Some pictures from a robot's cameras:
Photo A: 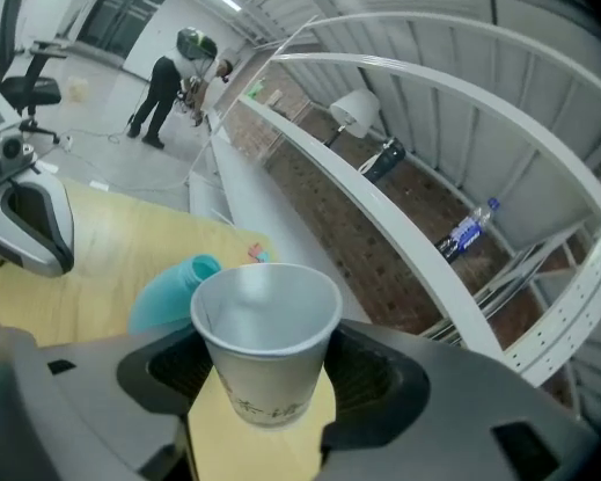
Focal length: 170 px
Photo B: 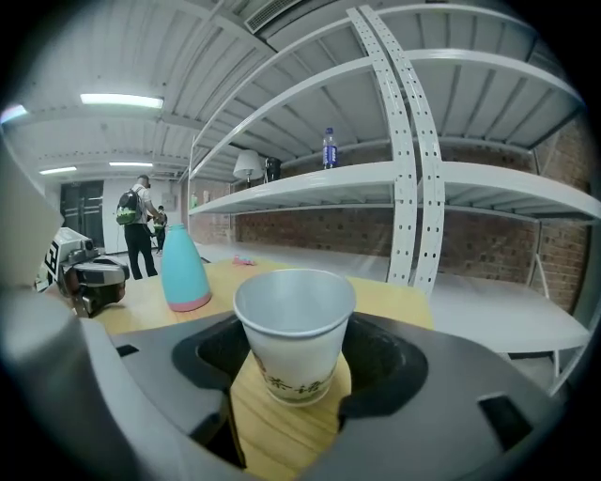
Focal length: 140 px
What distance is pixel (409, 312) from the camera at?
18.6 cm, roughly.
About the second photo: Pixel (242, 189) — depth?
Approximately 176.7 cm.
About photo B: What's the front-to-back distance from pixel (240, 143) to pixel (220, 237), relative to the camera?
It's 149.4 cm deeper.
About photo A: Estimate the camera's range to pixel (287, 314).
Roughly 10.3 cm from the viewpoint.
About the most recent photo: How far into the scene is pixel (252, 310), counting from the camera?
Estimated at 8.6 cm.
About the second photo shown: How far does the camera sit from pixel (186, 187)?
Depth: 378.7 cm.
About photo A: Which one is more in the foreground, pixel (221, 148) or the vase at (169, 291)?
It looks like the vase at (169, 291) is nearer.
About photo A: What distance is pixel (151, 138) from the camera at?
Somewhere near 143.1 cm.
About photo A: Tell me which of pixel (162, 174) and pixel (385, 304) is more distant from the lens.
That would be pixel (162, 174).
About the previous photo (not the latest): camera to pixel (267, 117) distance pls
About 77.4 cm.
